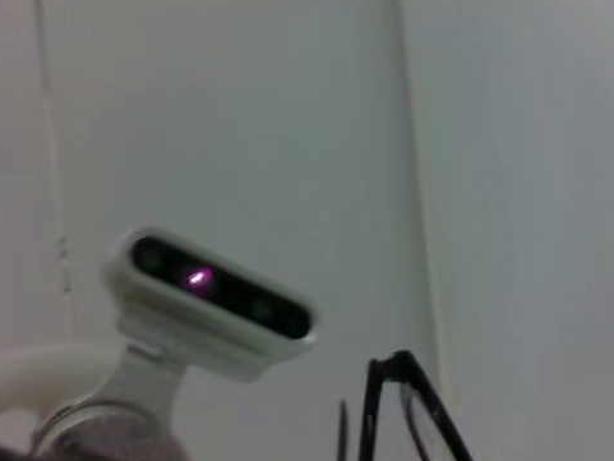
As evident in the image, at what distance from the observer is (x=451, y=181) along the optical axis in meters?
0.645

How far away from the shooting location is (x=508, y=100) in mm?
618

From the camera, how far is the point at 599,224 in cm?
57.7

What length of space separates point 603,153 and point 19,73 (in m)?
0.444

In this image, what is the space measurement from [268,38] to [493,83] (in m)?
0.187

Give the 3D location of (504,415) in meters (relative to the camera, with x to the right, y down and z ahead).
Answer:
(0.163, 0.152, 0.636)

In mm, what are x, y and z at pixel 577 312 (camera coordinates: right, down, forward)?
(210, 64, 600)

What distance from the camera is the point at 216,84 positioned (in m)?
0.628

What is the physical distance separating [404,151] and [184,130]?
0.184m

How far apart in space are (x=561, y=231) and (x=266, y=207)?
0.764ft

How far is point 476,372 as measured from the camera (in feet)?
2.099

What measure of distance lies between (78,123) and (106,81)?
0.040 m

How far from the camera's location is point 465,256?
25.23 inches

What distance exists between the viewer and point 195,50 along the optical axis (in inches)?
24.61

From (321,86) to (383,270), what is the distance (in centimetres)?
16.3

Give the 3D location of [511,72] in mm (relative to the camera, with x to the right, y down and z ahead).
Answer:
(162, -126, 614)

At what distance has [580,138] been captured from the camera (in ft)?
1.909

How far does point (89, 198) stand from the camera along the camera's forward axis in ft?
1.980
